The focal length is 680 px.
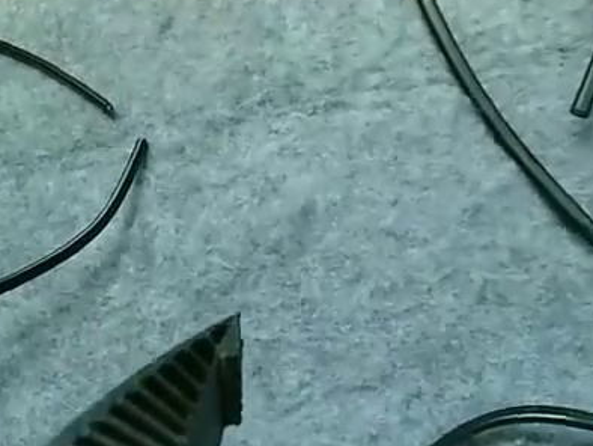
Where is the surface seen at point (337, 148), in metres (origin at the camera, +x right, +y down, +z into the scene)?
(0.013, -0.024, 0.222)

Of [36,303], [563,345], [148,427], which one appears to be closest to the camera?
[148,427]

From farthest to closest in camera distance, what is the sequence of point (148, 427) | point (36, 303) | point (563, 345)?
1. point (36, 303)
2. point (563, 345)
3. point (148, 427)

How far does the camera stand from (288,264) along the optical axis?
0.221 metres

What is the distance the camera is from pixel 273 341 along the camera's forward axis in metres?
0.219

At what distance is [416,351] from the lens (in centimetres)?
20.9

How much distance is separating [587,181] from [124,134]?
0.152m

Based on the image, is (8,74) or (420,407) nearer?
(420,407)

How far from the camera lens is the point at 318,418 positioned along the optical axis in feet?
0.698

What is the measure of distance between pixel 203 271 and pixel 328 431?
0.216ft

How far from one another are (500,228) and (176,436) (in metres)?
0.139

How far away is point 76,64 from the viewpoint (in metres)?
0.248

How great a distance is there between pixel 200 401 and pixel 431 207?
0.413ft

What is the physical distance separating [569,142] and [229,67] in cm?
11.2

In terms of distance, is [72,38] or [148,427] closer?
[148,427]

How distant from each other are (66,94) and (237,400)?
0.167 m

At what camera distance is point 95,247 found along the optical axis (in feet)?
0.780

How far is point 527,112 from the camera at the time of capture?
21.1 centimetres

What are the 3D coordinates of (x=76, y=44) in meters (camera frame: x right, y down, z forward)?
(-0.081, -0.065, 0.249)

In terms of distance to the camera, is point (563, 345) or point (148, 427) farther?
point (563, 345)

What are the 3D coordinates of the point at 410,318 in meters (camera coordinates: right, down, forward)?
(0.035, 0.030, 0.210)

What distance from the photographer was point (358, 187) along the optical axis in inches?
8.61

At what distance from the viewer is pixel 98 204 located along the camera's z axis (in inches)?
9.42
